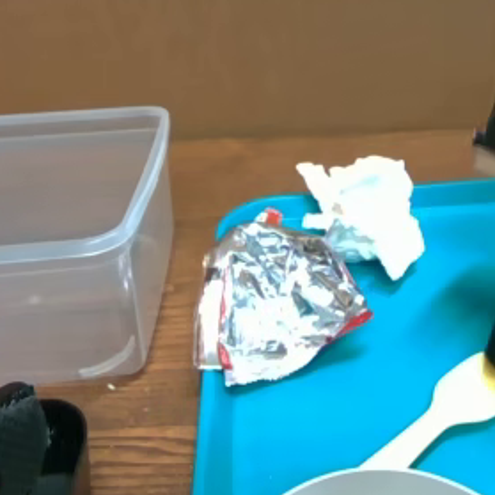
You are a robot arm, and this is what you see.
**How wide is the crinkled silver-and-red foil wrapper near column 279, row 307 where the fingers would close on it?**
Approximately 9 centimeters.

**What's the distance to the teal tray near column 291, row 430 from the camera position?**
Approximately 29 centimeters.

